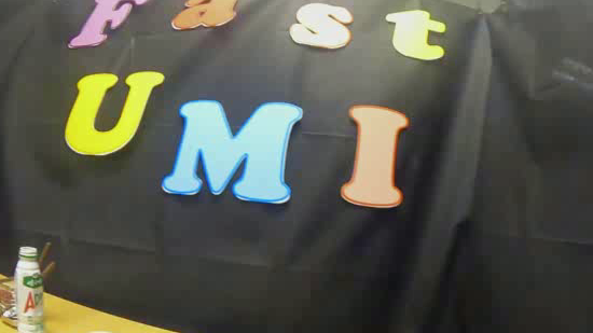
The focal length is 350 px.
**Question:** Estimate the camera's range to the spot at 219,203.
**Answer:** About 88.4 cm

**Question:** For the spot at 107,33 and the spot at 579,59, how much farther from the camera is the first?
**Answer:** About 52.2 cm

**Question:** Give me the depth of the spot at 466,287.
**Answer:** About 80.1 cm

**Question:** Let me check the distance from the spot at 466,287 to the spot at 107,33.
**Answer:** About 151.9 cm

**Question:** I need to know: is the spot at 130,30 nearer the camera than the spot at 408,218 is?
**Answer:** No

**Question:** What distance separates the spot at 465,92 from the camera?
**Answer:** About 95.4 cm

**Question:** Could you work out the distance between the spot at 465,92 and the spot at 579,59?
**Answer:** About 41.1 cm

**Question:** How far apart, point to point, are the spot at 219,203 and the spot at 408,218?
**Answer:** About 48.5 cm

